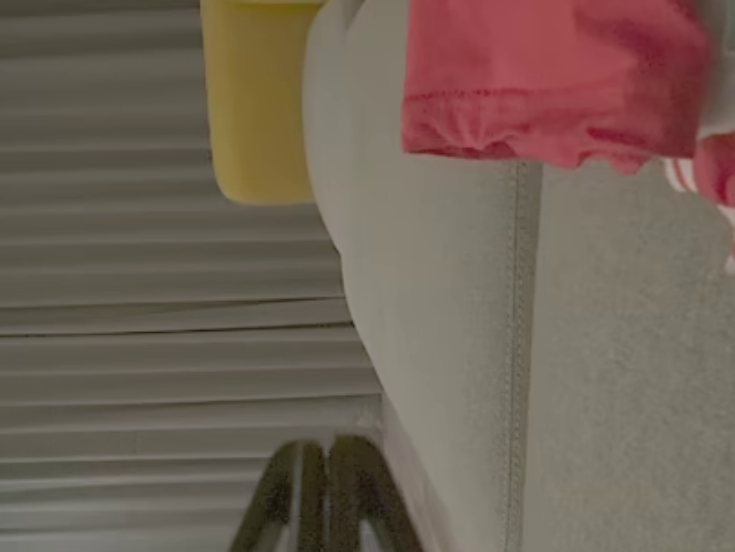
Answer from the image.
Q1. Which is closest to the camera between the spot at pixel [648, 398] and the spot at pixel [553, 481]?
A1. spot at pixel [648, 398]

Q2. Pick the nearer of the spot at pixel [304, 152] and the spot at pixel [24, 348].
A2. spot at pixel [304, 152]

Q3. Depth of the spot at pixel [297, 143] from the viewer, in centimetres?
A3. 285

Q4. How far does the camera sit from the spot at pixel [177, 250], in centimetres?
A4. 374

